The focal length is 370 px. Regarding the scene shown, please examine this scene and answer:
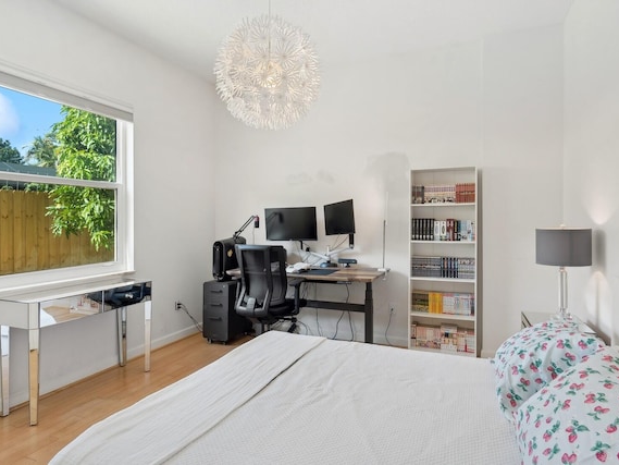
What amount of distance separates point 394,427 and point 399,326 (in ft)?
8.78

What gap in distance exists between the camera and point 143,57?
365cm

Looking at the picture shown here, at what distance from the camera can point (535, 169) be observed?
3245 millimetres

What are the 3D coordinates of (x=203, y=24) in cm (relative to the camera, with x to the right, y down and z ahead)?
(-89, -177, 320)

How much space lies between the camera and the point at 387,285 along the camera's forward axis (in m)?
3.87

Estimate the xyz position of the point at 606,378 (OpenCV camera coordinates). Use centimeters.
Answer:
(83, 40, 101)

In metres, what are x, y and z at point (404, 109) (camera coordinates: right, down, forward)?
(0.97, -1.25, 3.78)

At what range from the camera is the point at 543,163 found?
3.22 meters

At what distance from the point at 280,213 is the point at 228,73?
6.99 ft

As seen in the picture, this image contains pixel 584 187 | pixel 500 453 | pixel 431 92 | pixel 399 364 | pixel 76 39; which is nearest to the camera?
pixel 500 453

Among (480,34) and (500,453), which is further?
(480,34)

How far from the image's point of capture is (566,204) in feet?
10.1

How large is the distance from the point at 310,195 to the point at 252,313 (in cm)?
149

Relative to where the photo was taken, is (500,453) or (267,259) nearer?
(500,453)

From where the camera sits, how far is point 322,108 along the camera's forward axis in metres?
4.11

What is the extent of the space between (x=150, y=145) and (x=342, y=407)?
3.28 meters

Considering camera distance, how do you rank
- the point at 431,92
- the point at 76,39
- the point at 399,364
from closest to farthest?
the point at 399,364, the point at 76,39, the point at 431,92

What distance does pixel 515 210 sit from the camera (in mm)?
3306

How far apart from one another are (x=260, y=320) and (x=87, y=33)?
9.25 ft

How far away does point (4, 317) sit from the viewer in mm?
2493

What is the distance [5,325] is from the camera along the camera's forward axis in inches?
97.8

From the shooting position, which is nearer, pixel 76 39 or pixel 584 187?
pixel 584 187

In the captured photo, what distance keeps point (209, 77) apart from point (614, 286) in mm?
4282
